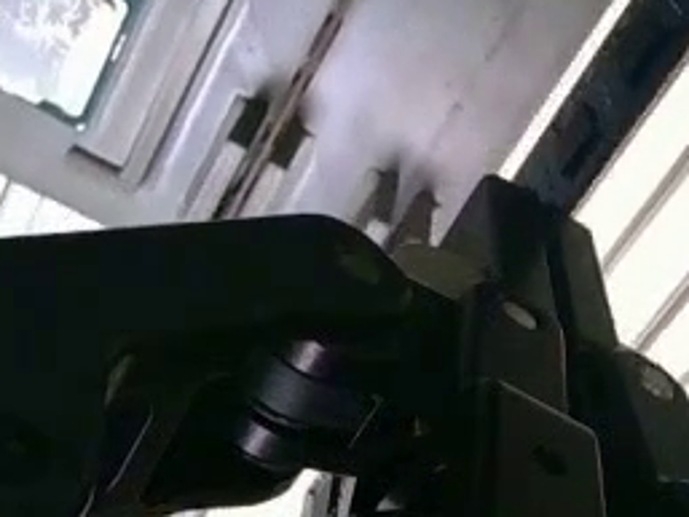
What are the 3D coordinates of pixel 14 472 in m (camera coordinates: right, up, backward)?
(-0.022, -0.015, -0.074)

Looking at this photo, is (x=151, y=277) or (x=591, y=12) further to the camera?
(x=591, y=12)

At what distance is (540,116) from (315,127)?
0.172 feet

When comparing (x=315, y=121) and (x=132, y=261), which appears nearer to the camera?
(x=132, y=261)

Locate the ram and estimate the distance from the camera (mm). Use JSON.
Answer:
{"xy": [660, 22], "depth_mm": 139}

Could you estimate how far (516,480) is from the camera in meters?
0.085

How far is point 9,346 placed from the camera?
0.084 metres

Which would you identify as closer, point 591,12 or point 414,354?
point 414,354

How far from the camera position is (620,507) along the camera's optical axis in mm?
102

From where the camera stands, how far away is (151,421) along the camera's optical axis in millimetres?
98

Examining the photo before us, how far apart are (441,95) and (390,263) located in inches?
5.19

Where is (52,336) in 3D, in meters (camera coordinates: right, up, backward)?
(-0.023, -0.006, -0.087)

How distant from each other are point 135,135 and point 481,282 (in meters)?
0.144

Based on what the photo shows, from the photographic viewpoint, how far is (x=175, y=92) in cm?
24.5

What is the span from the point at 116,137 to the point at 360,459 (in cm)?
15.8

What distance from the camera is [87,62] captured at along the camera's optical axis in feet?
0.792

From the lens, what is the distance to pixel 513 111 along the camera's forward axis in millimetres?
244

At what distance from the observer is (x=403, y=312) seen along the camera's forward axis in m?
0.114
